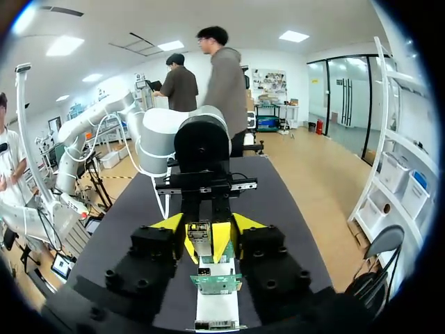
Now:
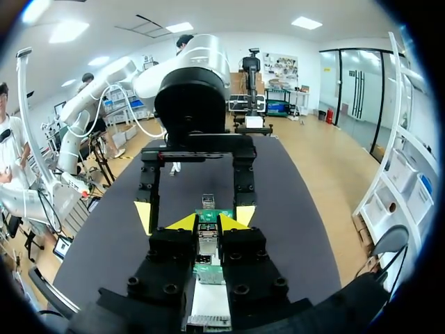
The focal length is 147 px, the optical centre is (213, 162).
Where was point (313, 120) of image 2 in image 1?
[303, 132]
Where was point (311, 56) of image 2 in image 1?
[298, 68]
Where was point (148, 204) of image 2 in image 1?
hidden
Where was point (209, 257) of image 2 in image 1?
[208, 269]
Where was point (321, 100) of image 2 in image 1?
[310, 112]
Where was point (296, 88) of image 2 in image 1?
[285, 102]
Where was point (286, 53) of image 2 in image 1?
[274, 68]
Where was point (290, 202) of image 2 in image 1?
[280, 218]
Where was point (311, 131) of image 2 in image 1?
[301, 143]
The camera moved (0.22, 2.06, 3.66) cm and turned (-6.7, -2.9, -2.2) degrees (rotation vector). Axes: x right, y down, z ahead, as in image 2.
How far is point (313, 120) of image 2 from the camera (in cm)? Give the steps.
Same point in image 1: (303, 132)
Lens distortion: too large to triangulate
Depth ≈ 321.0 cm
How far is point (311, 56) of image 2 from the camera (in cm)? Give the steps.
Same point in image 1: (298, 68)
Lens distortion: too large to triangulate
Depth ≈ 263.5 cm
